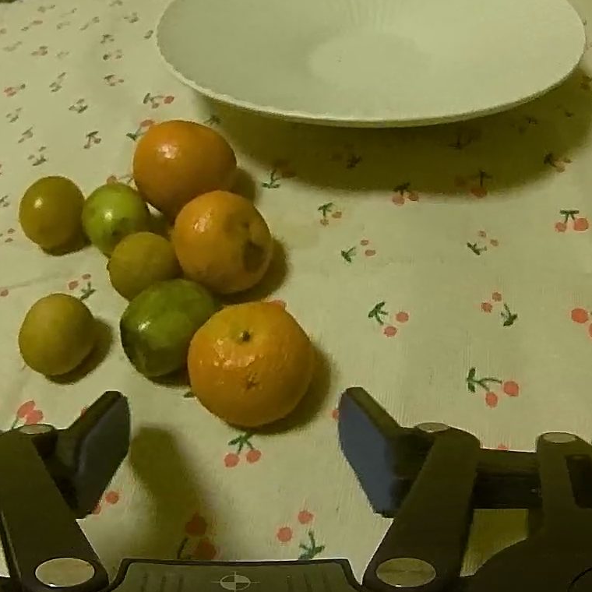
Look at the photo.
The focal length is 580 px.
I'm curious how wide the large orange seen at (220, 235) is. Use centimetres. roughly 3.2 centimetres
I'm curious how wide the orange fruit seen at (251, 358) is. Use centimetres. roughly 3.6 centimetres
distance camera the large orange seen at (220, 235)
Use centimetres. roughly 18.9 centimetres
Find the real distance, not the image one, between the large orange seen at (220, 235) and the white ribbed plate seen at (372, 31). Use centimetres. roughly 18.7 centimetres
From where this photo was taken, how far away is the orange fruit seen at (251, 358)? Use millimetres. roughly 156 millimetres
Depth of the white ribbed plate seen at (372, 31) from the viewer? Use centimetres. roughly 30.4 centimetres
